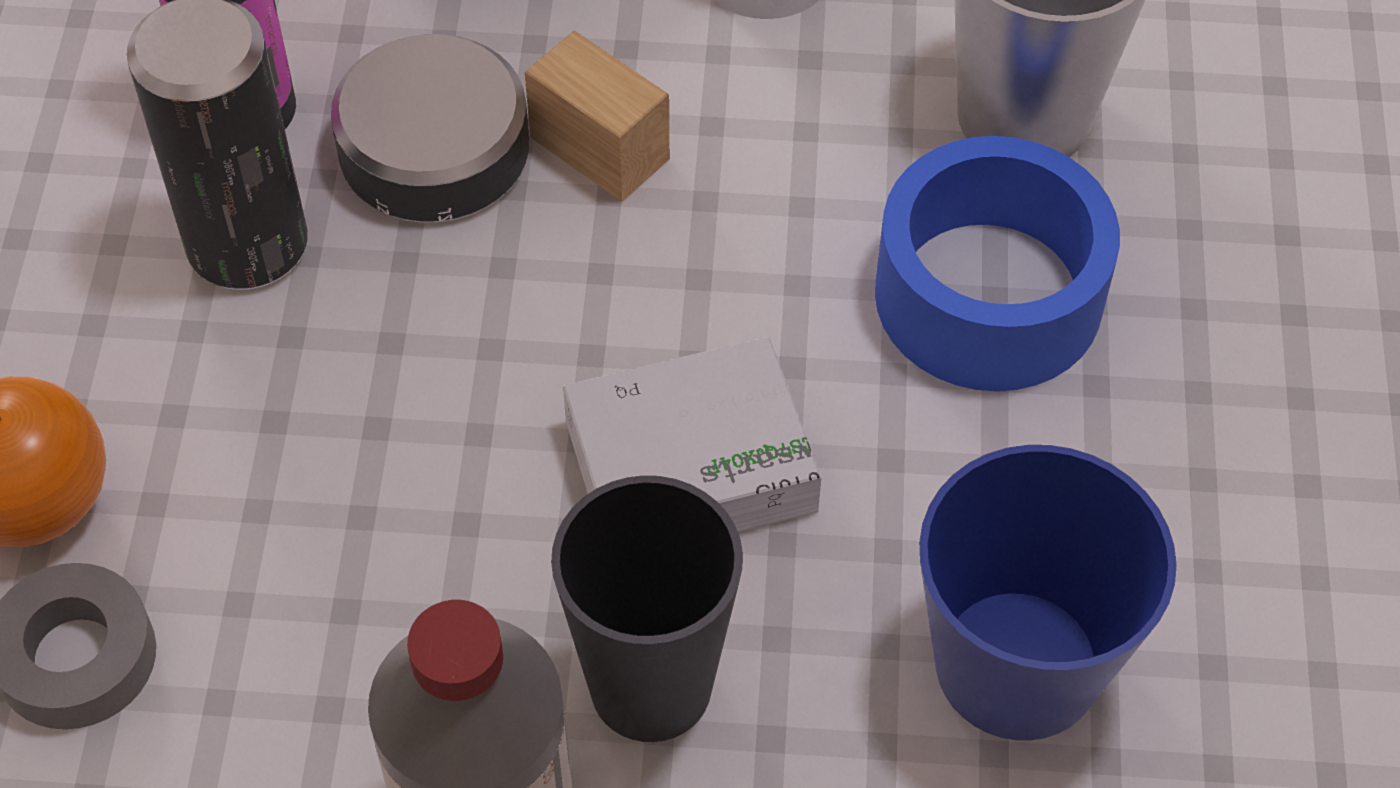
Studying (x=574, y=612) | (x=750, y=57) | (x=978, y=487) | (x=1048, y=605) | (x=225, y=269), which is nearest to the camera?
(x=574, y=612)

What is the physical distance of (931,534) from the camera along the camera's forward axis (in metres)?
0.849

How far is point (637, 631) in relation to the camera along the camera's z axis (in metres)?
0.912

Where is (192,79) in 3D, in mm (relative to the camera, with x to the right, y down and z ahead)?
(-194, -120, 897)

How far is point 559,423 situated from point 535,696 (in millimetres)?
213

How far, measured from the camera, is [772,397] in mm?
945

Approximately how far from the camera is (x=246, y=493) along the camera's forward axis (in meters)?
0.953

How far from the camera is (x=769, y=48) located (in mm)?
1083

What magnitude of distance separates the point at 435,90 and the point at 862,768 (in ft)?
1.159

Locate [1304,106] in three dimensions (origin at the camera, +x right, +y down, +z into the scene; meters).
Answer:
(0.275, -0.131, 1.065)

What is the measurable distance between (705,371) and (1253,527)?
23.0cm

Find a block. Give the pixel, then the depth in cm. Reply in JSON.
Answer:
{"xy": [598, 115], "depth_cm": 100.1}

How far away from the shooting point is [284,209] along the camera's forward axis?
97.7 cm

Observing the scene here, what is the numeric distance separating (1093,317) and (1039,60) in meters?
0.109

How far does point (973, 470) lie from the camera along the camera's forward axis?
85.7 cm

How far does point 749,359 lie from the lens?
955 millimetres

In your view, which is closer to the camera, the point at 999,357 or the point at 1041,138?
the point at 999,357
